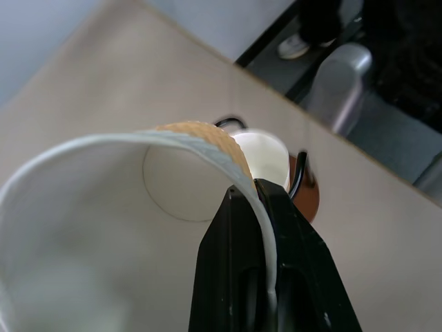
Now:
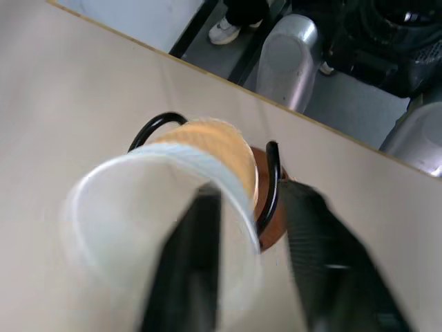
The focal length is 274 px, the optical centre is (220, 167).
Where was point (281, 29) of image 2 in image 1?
[337, 55]
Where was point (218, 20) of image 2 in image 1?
[290, 35]
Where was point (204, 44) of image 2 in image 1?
[272, 56]
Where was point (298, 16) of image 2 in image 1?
[357, 45]
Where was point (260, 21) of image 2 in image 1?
[332, 40]
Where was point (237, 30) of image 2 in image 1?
[305, 47]
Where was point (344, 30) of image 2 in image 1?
[394, 64]
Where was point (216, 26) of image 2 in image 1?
[286, 41]
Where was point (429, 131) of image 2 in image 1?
out of view
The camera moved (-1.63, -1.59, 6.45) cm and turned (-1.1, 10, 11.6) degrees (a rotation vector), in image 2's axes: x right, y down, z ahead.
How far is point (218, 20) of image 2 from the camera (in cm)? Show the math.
Same point in image 1: (290, 35)
Lens distortion: small
With the camera's turn undone = (290, 35) rotated by (1.1, -10, -11.6) degrees = (214, 25)
Disparity in y = 25 - 20 = 5 px, too small to triangulate
Estimated depth ~ 112.1 cm
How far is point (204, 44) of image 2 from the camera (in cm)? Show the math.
Same point in image 1: (272, 56)
Lens distortion: small
With the camera's turn undone = (272, 56) rotated by (1.1, -10, -11.6) degrees = (200, 48)
Disparity in x = 200 - 204 = -4 px, too small to triangulate
Estimated depth ~ 112.5 cm
